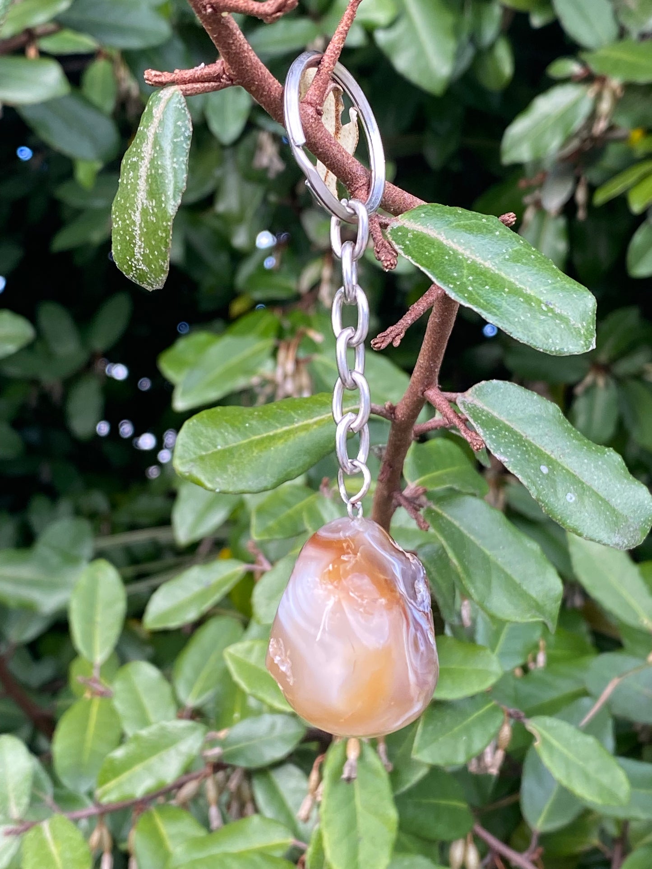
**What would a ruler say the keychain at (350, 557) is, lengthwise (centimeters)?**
Somewhere around 11.6 cm.

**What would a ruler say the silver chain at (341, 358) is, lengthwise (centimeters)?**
Somewhere around 5.4 cm.

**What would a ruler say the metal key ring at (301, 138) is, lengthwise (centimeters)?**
Somewhere around 3.0 cm.

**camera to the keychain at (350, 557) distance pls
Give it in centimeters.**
It's about 17.4 cm away.

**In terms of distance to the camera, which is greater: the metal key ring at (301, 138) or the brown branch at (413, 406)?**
The brown branch is the more distant one.

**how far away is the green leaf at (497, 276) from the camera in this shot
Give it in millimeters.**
159 mm from the camera.

